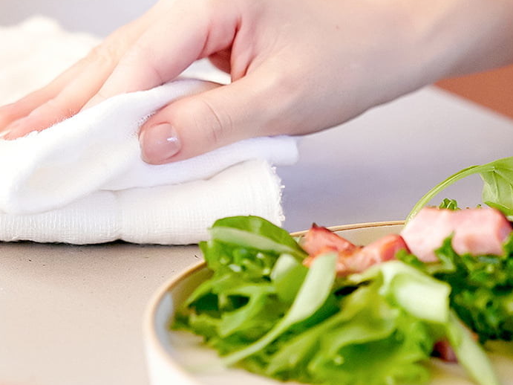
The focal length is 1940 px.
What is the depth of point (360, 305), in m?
0.590
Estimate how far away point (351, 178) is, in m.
0.769
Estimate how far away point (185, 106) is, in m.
0.695
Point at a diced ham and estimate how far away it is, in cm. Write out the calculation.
Location: (461, 230)
Edges: (402, 234), (511, 229)
Apparent size = sqrt((511 - 402)**2 + (234 - 229)**2) = 109 px
True size ~ 3.4 cm
Depth = focal length * true size / apparent size = 1940 * 3.4 / 109 = 60.5 cm
